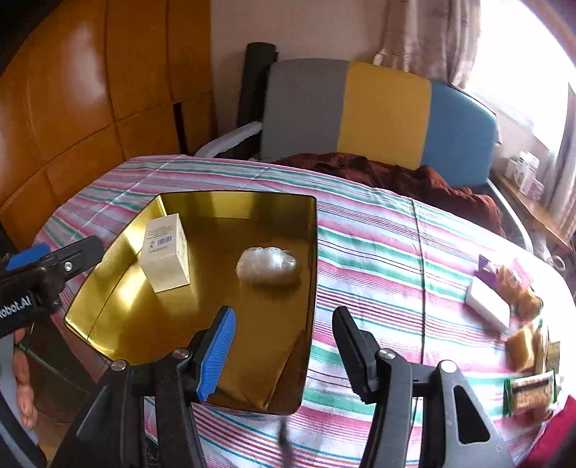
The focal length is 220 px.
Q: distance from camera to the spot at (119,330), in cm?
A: 21.0 centimetres or so.
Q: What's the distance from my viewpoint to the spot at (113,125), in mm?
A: It's 641 millimetres away.
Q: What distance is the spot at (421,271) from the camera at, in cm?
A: The depth is 28.6 centimetres.
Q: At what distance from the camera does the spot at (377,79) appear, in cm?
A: 67.5 centimetres or so.
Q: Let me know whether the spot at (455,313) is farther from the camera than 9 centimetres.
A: yes
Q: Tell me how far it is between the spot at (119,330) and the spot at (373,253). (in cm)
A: Looks like 37.0 centimetres.
